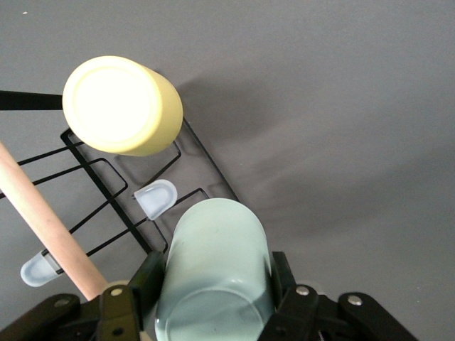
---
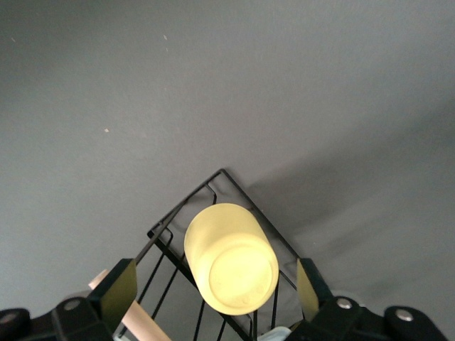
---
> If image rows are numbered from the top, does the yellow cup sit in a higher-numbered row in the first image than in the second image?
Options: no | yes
no
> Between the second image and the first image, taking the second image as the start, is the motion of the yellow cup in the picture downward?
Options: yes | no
no
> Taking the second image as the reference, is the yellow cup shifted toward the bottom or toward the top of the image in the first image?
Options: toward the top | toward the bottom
toward the top
